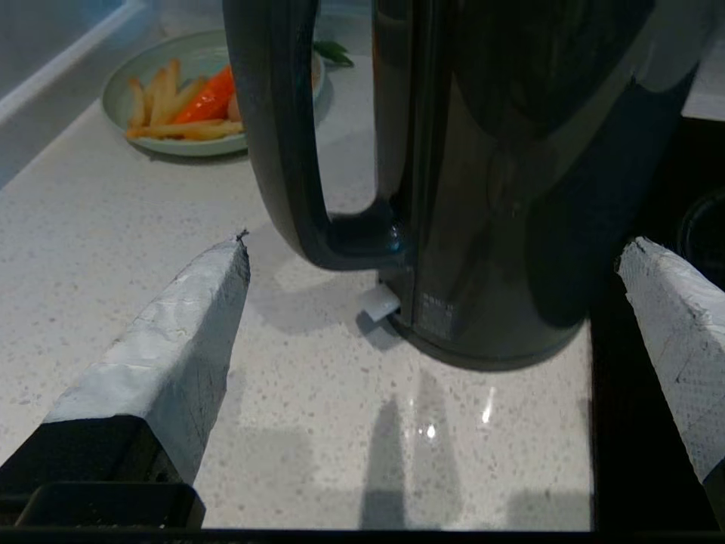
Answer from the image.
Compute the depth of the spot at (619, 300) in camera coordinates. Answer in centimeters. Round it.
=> Around 30 centimeters.
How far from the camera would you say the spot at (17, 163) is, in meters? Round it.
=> The depth is 0.43 meters.
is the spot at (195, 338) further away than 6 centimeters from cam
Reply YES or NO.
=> YES
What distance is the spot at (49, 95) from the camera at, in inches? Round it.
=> Somewhere near 18 inches.
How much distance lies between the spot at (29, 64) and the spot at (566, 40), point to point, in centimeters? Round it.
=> It comes to 48 centimeters.
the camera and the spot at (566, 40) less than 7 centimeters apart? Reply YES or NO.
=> NO
